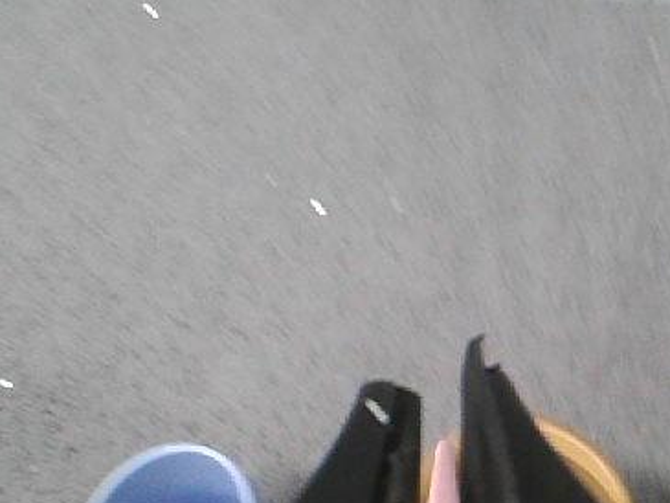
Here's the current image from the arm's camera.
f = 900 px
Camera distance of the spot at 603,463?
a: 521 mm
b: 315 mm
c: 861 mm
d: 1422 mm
b: 315 mm
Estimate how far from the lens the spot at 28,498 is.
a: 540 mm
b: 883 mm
a: 540 mm
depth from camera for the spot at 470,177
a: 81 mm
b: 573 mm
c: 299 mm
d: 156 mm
b: 573 mm
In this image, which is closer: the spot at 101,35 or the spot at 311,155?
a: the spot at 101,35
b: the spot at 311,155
b: the spot at 311,155
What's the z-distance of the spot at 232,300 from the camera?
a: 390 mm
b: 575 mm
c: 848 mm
b: 575 mm
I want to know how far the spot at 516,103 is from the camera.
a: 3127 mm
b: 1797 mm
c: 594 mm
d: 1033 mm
c: 594 mm
